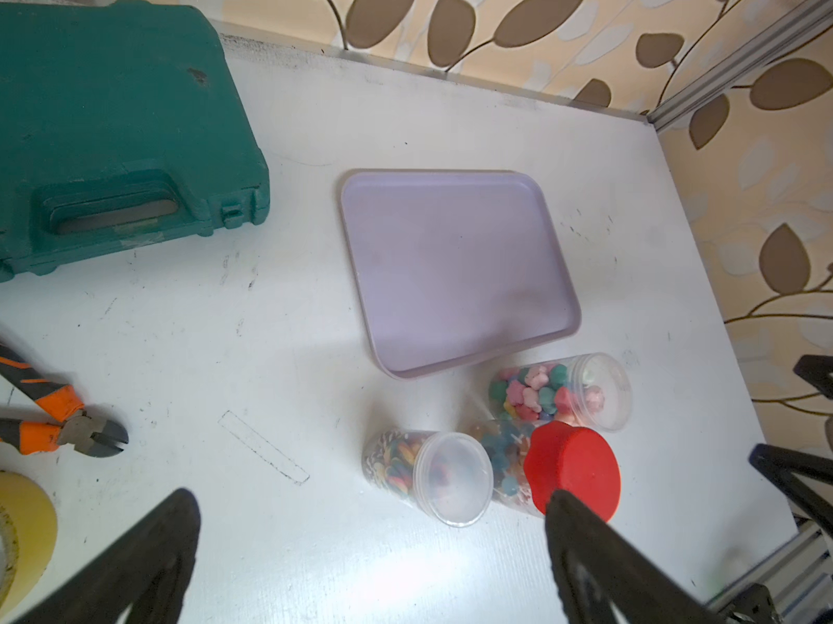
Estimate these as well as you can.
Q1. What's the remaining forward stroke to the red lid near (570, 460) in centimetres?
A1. 11.8 cm

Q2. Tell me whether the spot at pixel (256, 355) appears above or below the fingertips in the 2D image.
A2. above

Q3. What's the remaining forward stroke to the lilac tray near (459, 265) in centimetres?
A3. 33.7 cm

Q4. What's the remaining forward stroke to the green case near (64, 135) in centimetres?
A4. 21.5 cm

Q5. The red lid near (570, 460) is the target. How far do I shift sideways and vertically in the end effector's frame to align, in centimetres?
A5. right 14.4 cm, down 11.8 cm

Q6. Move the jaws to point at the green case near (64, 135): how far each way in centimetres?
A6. left 22.2 cm, up 8.1 cm

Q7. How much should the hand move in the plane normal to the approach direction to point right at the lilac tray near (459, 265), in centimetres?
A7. right 10.4 cm, down 5.6 cm

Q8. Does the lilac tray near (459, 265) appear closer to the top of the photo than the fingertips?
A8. yes

